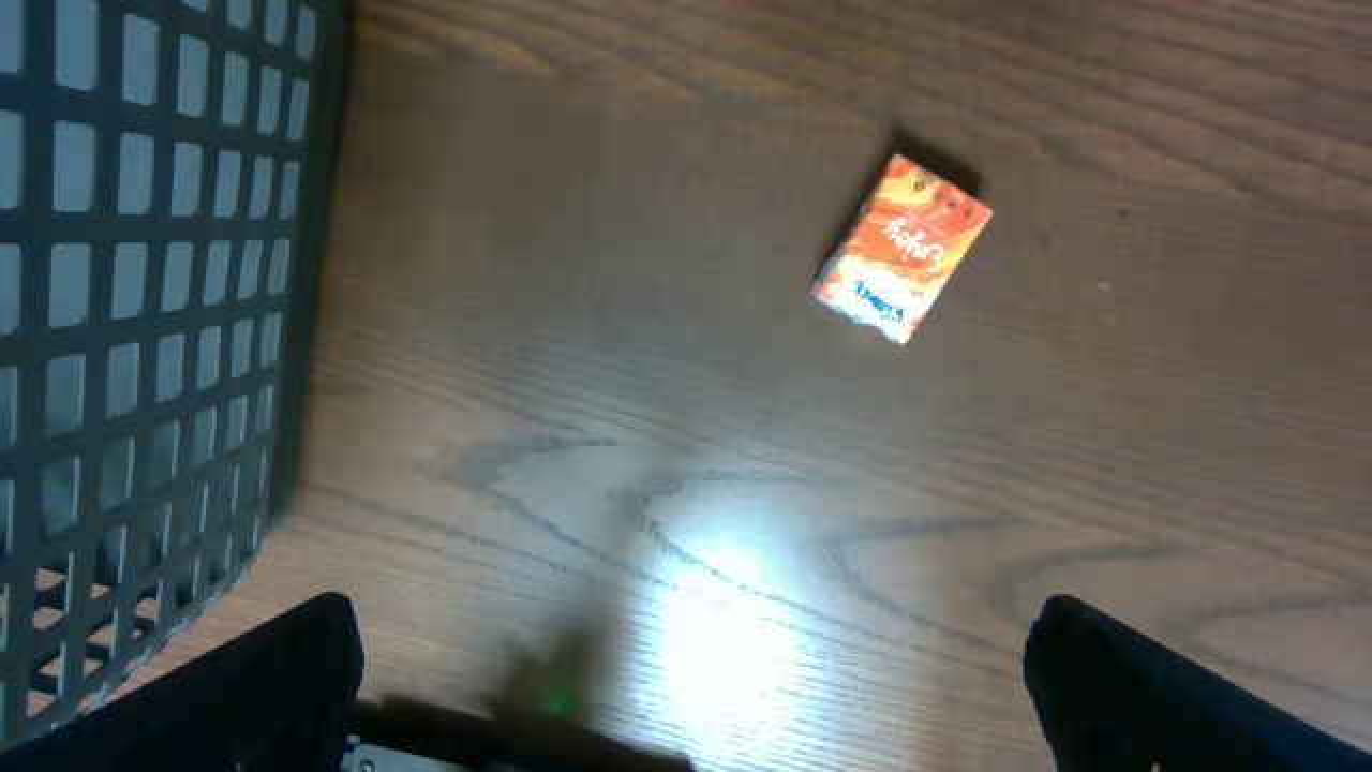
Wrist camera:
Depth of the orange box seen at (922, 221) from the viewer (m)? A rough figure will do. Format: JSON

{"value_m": 0.31}

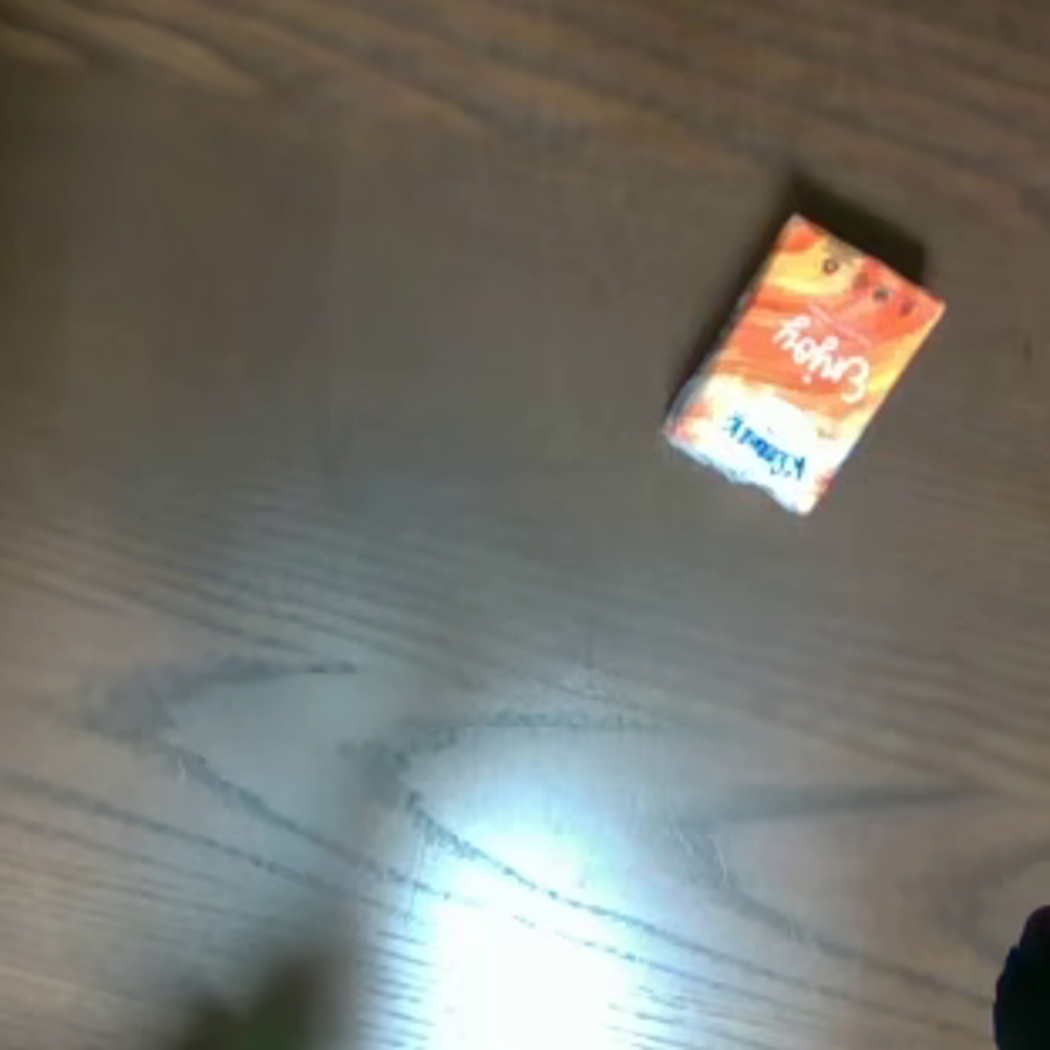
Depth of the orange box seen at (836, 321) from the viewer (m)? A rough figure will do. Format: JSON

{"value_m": 0.31}

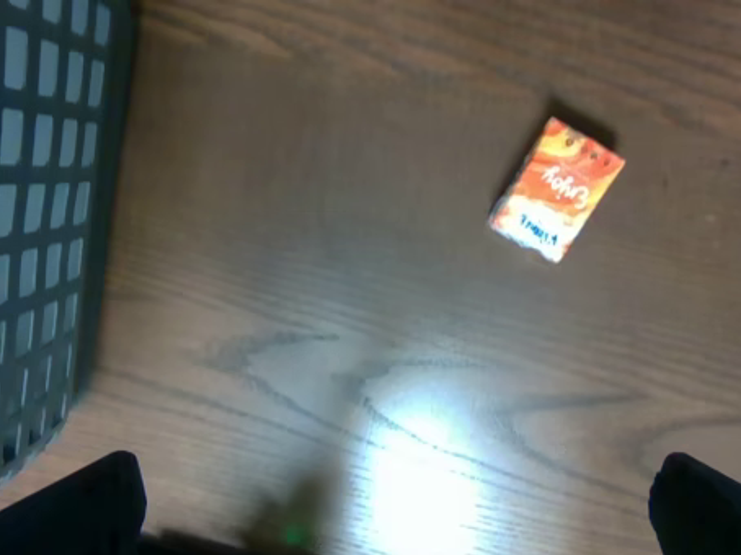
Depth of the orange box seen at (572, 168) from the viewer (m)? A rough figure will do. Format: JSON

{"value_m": 0.31}

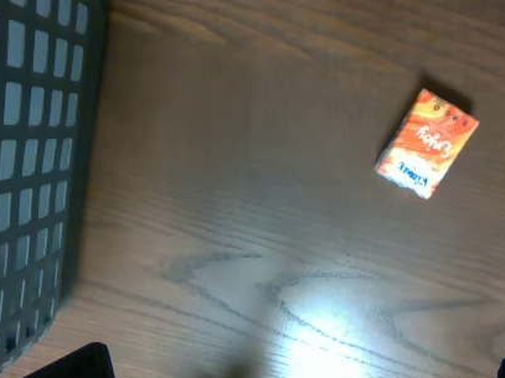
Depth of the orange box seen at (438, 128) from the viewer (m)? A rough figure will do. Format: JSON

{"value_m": 0.31}

